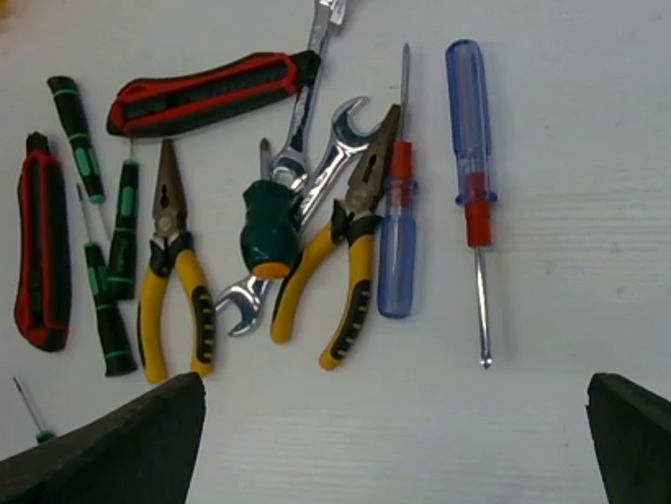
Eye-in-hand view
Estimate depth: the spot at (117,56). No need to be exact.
489 mm.
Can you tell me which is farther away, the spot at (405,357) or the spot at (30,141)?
The spot at (30,141).
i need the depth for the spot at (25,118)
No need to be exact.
519 mm.
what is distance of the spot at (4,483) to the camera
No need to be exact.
88 mm.
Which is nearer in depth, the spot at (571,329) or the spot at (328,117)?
The spot at (571,329).
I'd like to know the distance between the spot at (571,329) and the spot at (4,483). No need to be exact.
301 mm.
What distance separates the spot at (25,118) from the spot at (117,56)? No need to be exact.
93 mm.
